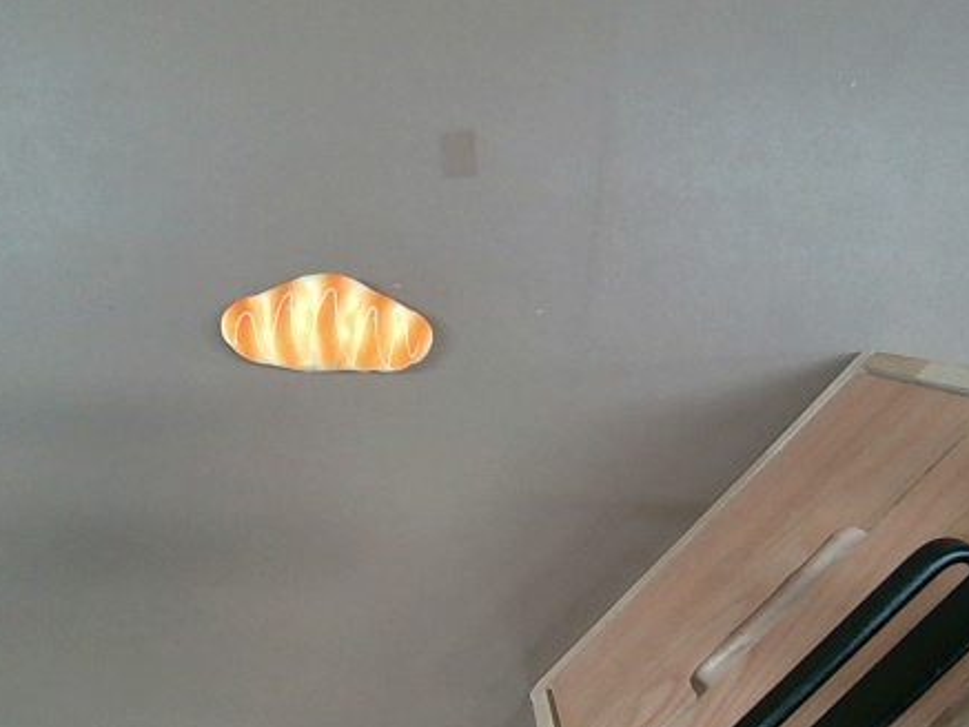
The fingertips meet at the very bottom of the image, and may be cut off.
What is the Euclidean distance from the gripper fingertips to the small orange bread roll?
[A] 165.1cm
[B] 84.1cm
[C] 42.9cm
[D] 21.9cm
Answer: C
